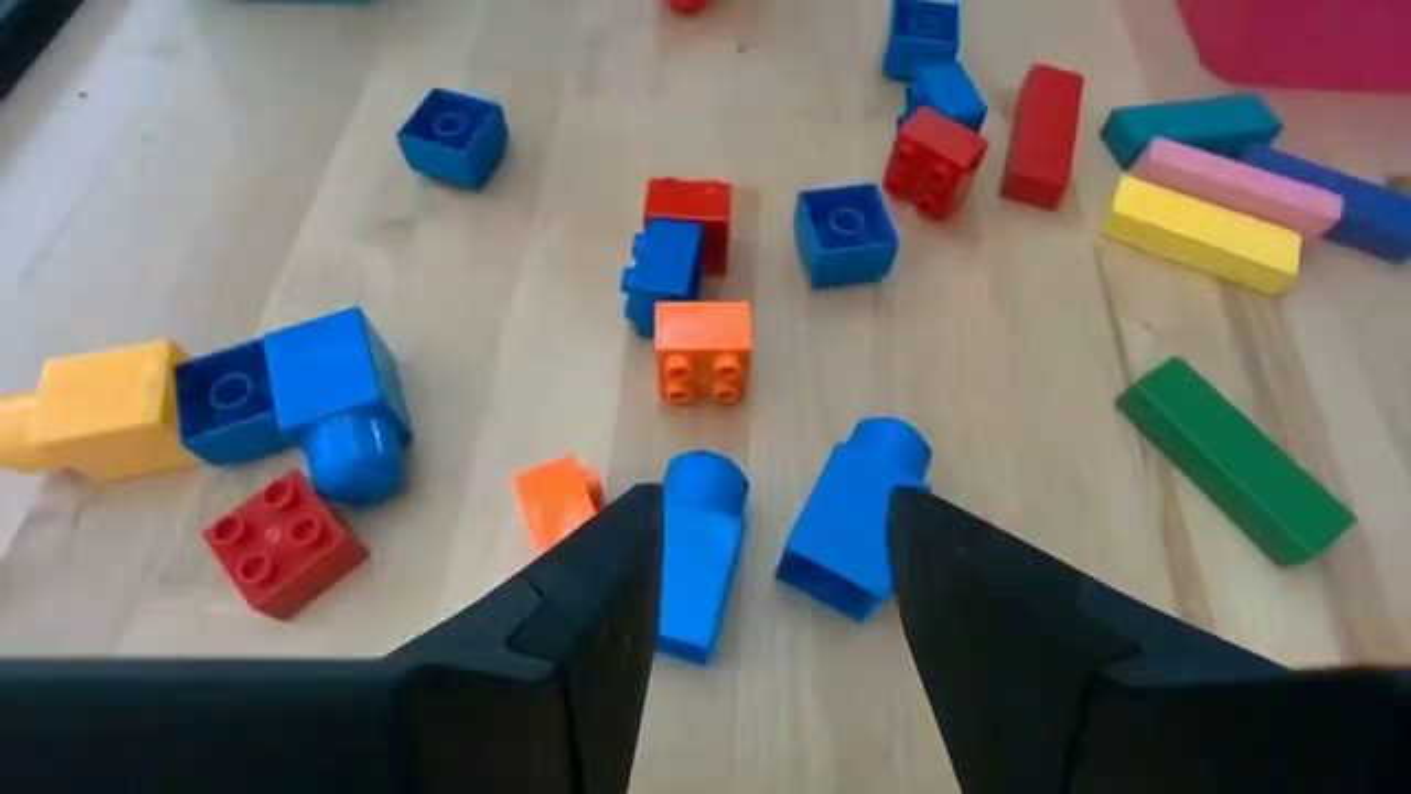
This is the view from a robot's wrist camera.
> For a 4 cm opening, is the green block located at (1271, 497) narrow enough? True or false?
True.
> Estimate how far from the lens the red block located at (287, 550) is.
20.9 cm.
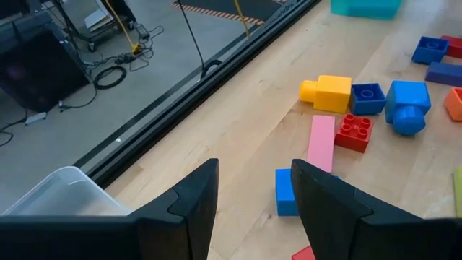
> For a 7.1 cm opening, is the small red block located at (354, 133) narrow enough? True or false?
True.
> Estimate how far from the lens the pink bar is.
23.2 cm.
